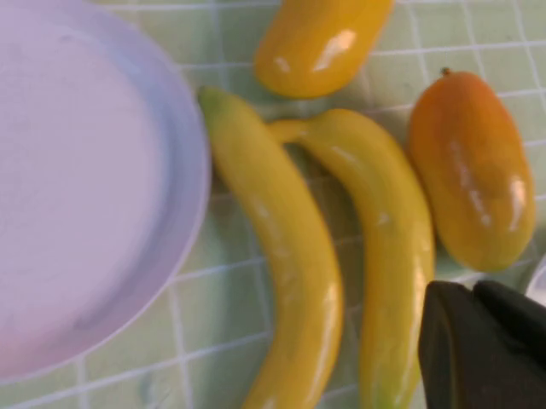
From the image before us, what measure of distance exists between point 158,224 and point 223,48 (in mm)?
122

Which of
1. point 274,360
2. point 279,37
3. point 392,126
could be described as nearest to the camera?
point 274,360

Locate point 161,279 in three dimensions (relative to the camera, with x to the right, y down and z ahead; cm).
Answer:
(-5.8, 3.6, 27.5)

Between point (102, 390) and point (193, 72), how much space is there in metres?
0.186

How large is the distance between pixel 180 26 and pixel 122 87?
0.187 feet

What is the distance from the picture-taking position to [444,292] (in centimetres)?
10.5

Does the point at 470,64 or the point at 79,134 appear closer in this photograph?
the point at 79,134

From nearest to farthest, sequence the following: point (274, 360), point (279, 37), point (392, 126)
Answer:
1. point (274, 360)
2. point (279, 37)
3. point (392, 126)

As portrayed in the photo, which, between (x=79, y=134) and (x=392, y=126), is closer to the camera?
(x=79, y=134)

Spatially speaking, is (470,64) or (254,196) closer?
(254,196)

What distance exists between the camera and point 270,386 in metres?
0.252

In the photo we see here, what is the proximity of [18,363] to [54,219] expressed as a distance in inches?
2.84

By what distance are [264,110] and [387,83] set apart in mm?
91

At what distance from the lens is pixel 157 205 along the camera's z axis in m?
0.282

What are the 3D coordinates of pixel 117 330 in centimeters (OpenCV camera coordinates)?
(-7.4, 5.8, 25.2)

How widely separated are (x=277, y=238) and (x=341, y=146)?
0.221 feet

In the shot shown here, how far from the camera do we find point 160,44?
1.025 ft

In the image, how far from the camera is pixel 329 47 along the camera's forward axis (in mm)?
286

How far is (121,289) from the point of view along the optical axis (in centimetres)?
26.7

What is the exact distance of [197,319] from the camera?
0.275m

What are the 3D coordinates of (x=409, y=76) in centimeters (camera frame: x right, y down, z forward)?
(9.6, -9.3, 35.6)

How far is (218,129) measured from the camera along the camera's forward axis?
0.282 meters

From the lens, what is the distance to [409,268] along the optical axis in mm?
269
